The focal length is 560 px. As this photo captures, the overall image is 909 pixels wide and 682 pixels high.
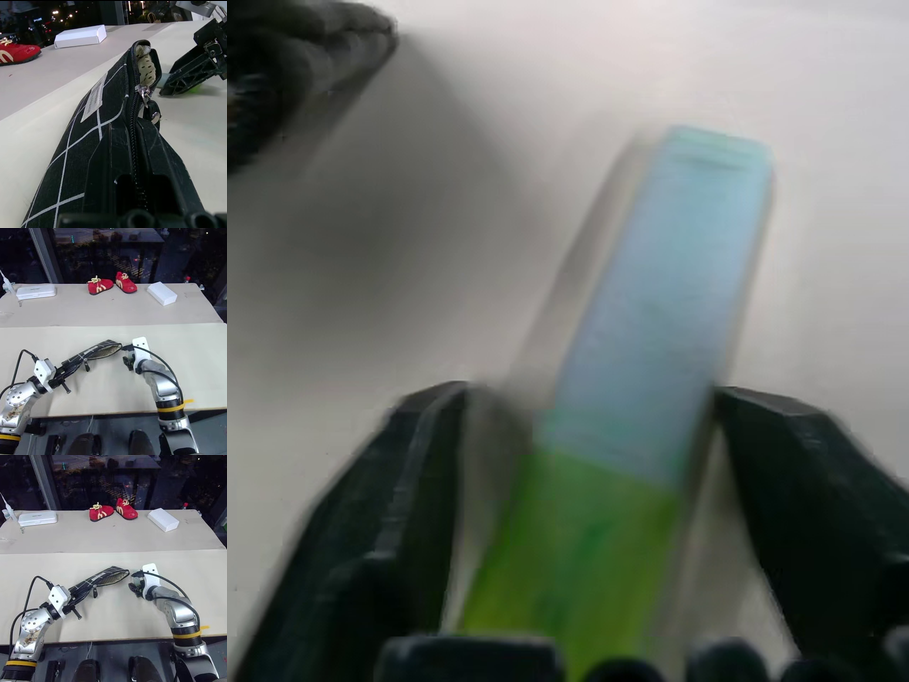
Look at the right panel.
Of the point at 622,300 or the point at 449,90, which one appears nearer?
the point at 622,300

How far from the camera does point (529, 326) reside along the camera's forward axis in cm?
12.4

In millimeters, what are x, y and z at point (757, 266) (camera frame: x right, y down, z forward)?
(42, -17, 126)

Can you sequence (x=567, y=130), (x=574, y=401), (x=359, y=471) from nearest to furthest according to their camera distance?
(x=359, y=471), (x=574, y=401), (x=567, y=130)

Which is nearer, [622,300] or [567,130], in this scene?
[622,300]

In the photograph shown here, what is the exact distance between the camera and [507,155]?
150 mm

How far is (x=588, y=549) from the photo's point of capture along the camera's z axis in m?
0.08

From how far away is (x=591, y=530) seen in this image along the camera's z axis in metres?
0.08

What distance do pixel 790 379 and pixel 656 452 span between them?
39 millimetres

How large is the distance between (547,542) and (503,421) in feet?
0.10

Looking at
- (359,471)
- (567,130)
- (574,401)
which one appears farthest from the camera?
(567,130)

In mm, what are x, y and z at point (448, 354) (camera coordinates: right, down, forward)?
(-26, 3, 122)

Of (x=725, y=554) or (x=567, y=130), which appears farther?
(x=567, y=130)

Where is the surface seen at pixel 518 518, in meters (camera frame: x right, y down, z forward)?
(-0.008, 0.027, 0.086)

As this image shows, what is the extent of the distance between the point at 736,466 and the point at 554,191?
3.29 inches

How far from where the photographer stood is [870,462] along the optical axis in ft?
0.23

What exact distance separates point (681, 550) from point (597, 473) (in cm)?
2.1

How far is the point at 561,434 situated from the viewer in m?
0.09

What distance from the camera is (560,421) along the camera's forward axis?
9.3cm

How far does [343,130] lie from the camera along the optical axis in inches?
6.09

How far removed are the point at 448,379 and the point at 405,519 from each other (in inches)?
2.33

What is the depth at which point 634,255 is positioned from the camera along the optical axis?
0.11 m

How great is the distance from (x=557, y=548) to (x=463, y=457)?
29 millimetres
